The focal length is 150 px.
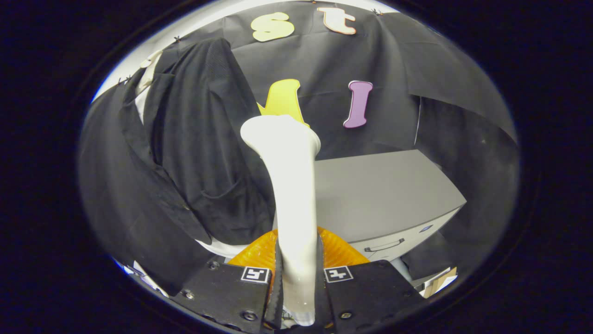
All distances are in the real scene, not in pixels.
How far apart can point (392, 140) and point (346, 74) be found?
0.472 metres

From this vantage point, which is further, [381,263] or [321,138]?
[321,138]

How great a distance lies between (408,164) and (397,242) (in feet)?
0.913

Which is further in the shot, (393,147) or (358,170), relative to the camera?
(393,147)

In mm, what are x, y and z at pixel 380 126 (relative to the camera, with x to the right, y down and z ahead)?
(426, -285, 693)

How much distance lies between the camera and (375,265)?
0.065m

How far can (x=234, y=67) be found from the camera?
7.76 inches

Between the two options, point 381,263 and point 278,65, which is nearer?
point 381,263

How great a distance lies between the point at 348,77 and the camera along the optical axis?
53.1 centimetres

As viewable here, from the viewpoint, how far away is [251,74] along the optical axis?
49.0cm

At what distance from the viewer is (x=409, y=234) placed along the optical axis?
0.844ft

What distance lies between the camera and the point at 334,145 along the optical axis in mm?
762

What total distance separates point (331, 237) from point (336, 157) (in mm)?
730

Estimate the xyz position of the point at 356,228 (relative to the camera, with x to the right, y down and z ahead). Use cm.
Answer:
(10.9, 12.4, 26.6)

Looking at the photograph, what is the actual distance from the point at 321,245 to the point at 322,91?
2.201ft

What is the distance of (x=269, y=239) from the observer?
0.113m

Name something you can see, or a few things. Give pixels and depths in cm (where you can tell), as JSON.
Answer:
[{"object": "pale hanger", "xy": [149, 70]}, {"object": "dark jacket", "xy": [194, 153], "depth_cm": 24.7}, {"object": "garment steamer", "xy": [289, 185], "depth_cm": 12.2}, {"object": "grey cabinet", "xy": [384, 195], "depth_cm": 32.1}]

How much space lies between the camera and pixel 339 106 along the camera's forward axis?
2.058 feet
